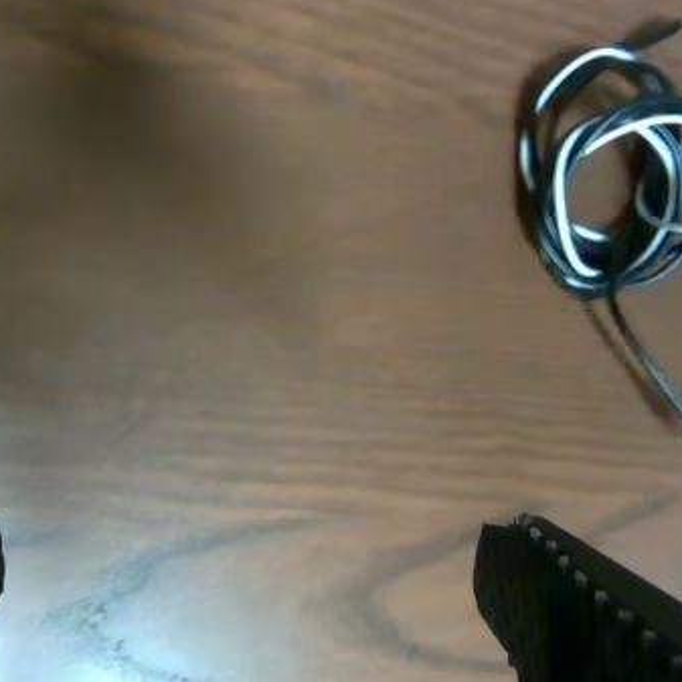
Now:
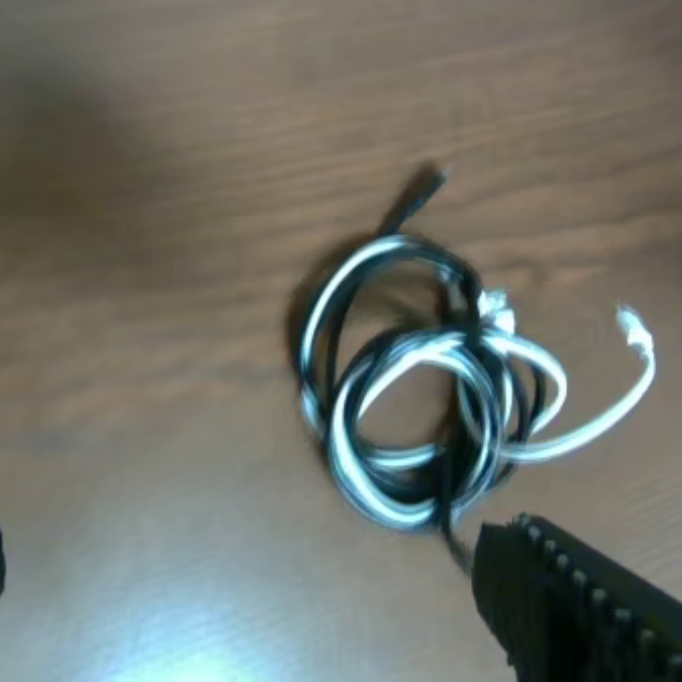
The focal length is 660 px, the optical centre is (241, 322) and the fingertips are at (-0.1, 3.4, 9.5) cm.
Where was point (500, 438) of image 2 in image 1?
[681, 218]
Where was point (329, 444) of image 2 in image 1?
[545, 191]
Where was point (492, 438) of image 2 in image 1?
[673, 216]
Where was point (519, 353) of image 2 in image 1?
out of view
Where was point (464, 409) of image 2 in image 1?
[639, 205]
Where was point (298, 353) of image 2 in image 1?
[530, 108]
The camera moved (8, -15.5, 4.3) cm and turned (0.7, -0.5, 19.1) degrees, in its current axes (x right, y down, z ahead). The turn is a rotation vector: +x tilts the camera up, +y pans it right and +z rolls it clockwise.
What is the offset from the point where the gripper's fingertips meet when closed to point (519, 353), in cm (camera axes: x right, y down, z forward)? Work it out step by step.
In image 1: out of view, so can't triangulate
Estimated depth ≈ 27.9 cm
Right of the camera = (x - centre x) * depth / focal length = (519 - 241) * 27.9 / 660 = 11.8 cm
Down from the camera = (y - centre y) * depth / focal length = (353 - 322) * 27.9 / 660 = 1.3 cm
From the fingertips = (right, down, depth) - fingertips = (11.8, 1.3, 27.9) - (-0.1, 3.4, 9.5) = (11.9, -2.1, 18.4) cm
Would closing now pinch that exact spot? no
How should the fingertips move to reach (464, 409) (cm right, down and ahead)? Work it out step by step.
In image 1: (639, 205)
Lens distortion: small
With the camera's turn undone = (639, 205) rotated by (-0.7, 0.5, -19.1) degrees = (586, 88)
Shift in y = 88 - 409 = -321 px
Pixels from centre = 88 - 322 = -234 px
Depth = (focal length * move down - pixels from centre * move ahead) / shift = (660 * (-15.5) - (-234) * 4.3) / (-321) = (-10230 - (-1006.2)) / (-321) = -9223.8 / (-321) = 28.7 cm
Right of the camera = (x - centre x) * depth / focal length = (464 - 241) * 28.7 / 660 = 9.7 cm
Down from the camera = (y - centre y) * depth / focal length = (409 - 322) * 28.7 / 660 = 3.8 cm
From the fingertips = (right, down, depth) - fingertips = (9.7, 3.8, 28.7) - (-0.1, 3.4, 9.5) = (9.8, 0.4, 19.2) cm
Would closing now pinch that exact spot? no
